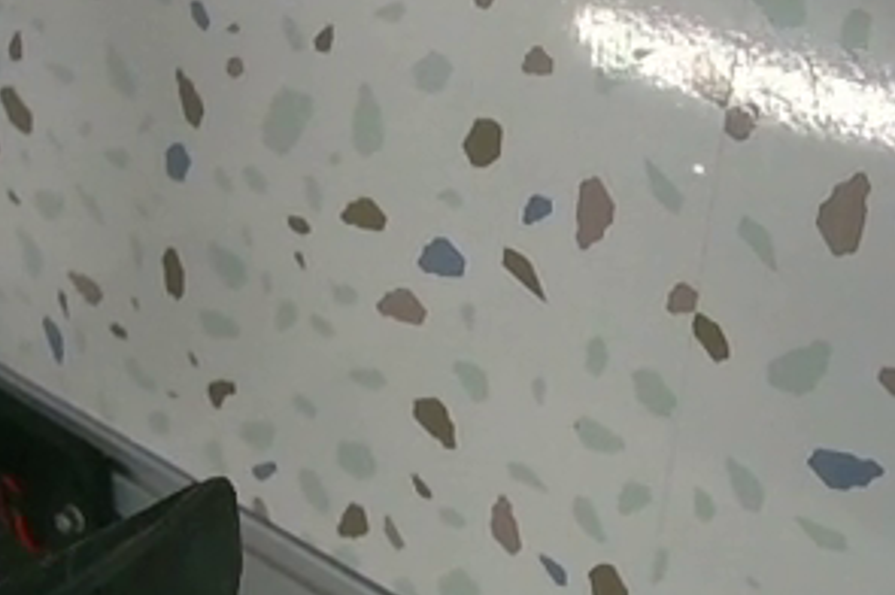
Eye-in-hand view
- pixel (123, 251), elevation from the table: 0.0 inches
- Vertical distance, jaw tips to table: 5.9 inches
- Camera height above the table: 10.1 inches
